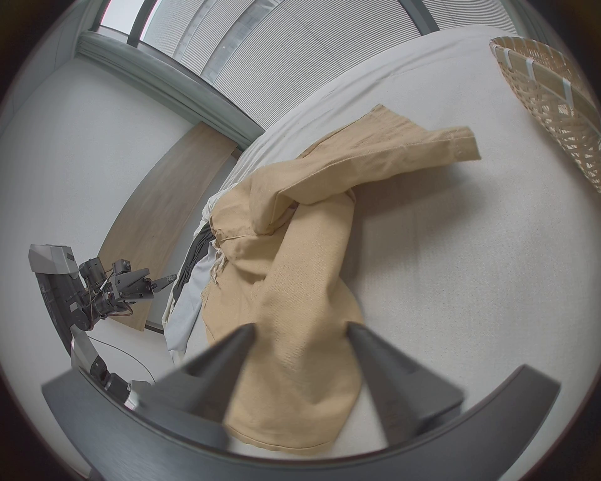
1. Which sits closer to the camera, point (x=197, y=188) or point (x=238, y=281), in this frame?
Point (x=238, y=281) is nearer the lens.
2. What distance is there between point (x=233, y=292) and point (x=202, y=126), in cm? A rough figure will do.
Roughly 144cm in a straight line.
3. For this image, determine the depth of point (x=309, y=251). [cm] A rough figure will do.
I'd estimate 10cm.
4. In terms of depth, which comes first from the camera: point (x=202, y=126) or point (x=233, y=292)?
Point (x=233, y=292) is closest.
